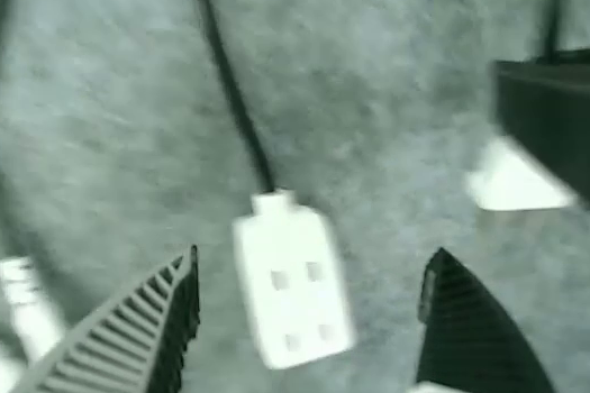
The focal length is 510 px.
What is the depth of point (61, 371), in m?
0.081
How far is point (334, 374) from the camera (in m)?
0.183
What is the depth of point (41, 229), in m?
0.159
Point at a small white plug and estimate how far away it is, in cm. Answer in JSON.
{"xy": [37, 320], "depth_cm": 16.1}
